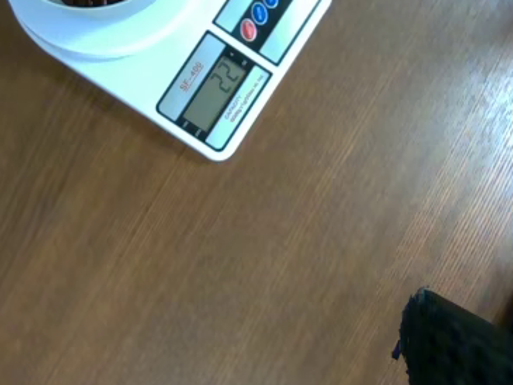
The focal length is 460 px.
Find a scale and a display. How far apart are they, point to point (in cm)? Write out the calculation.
Scale: at (191, 58), depth ≈ 31.9 cm
Display: at (226, 75), depth ≈ 32.0 cm
Difference across the image ≈ 2.7 cm
Depth difference = 32.0 - 31.9 = 0.1 cm
Straight-line distance = √(difference across the image² + depth difference²) = √(2.7² + 0.1²) = 2.7 cm
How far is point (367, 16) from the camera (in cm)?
34.0
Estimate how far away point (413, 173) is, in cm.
32.7
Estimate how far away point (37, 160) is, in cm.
33.7
